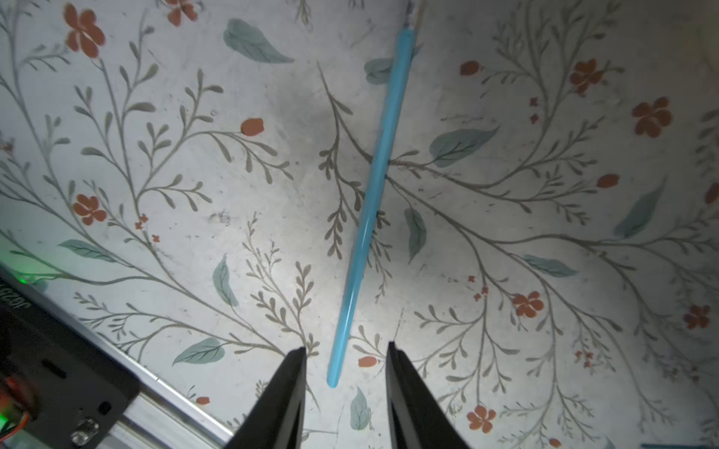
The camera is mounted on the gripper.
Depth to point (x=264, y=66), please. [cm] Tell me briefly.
Roughly 11.2 cm from the viewpoint.
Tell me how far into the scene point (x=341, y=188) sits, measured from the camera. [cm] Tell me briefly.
About 12.3 cm.
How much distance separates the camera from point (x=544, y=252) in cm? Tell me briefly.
Roughly 12.7 cm.
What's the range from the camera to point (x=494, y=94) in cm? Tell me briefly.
11.2 cm.
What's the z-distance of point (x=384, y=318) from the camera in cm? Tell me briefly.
13.9 cm or so.
